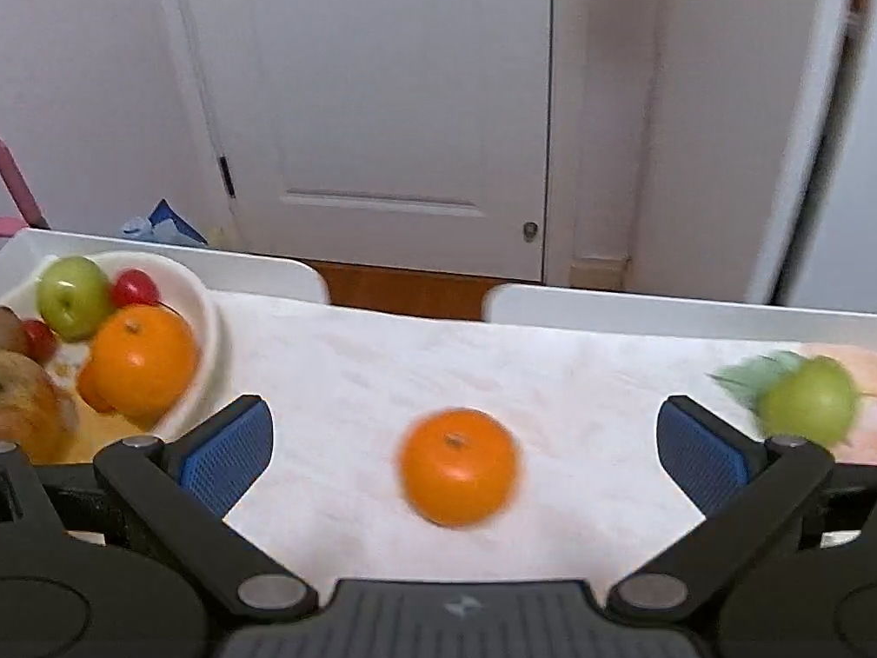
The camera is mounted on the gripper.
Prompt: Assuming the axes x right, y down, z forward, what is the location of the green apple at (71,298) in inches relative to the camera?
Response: (-9.8, 1.0, 14.2)

